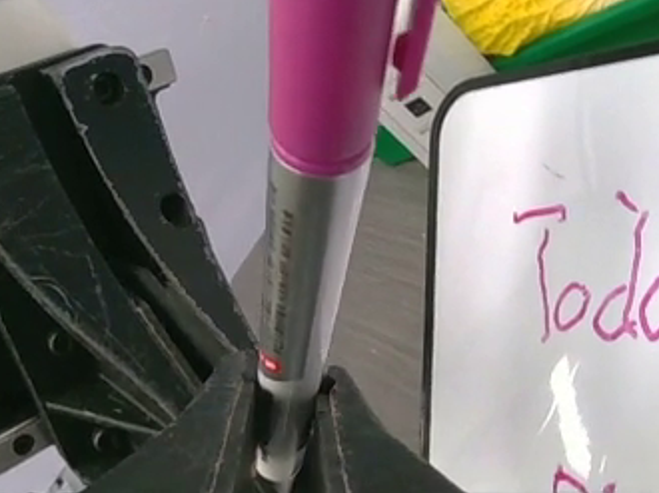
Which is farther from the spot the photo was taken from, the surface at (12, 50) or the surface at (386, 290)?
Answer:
The surface at (386, 290)
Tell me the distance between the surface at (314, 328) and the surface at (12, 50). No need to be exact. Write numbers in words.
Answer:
One hundred twenty-four millimetres
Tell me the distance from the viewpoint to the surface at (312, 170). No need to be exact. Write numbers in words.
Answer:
Seventy-eight millimetres
